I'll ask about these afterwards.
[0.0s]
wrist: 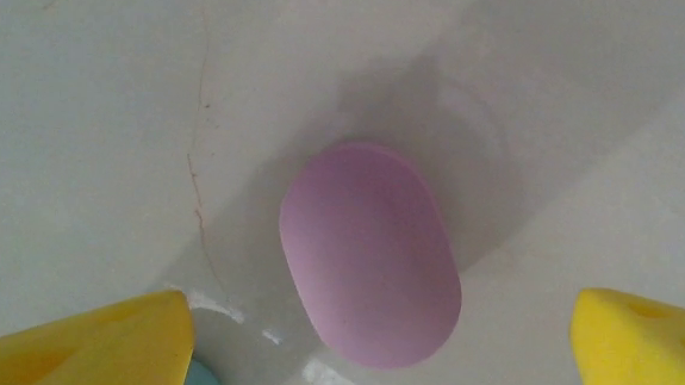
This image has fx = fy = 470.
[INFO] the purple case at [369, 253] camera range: 11.4cm.
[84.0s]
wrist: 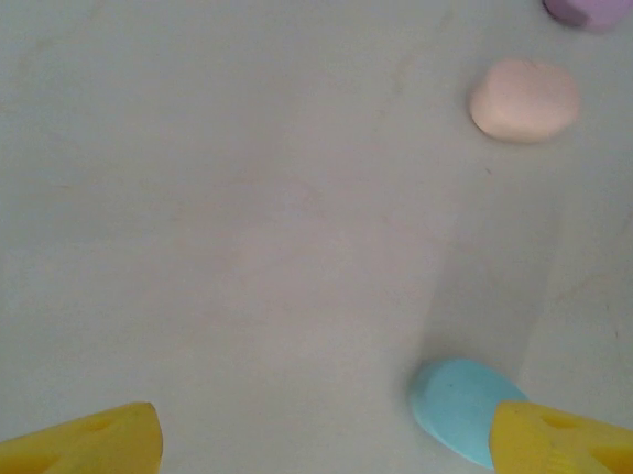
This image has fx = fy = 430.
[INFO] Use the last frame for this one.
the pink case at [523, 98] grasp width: 6.0cm.
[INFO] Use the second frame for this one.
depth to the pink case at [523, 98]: 23.2cm.
